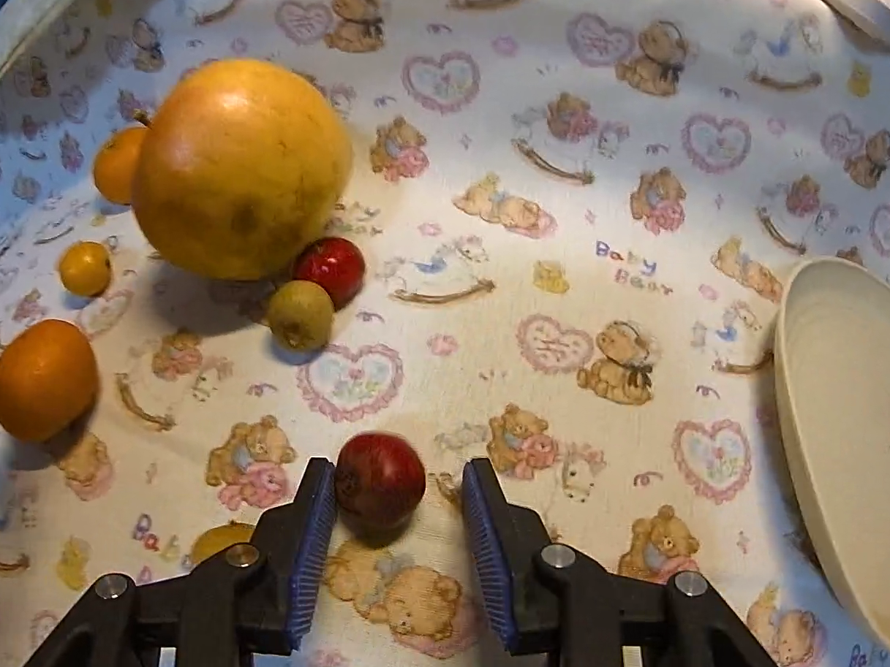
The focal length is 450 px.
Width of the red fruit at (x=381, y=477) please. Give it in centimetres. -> The red fruit at (x=381, y=477) is roughly 2.3 centimetres across.
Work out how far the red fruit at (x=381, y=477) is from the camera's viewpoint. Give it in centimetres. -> From the lens, the red fruit at (x=381, y=477) is about 10.7 centimetres away.
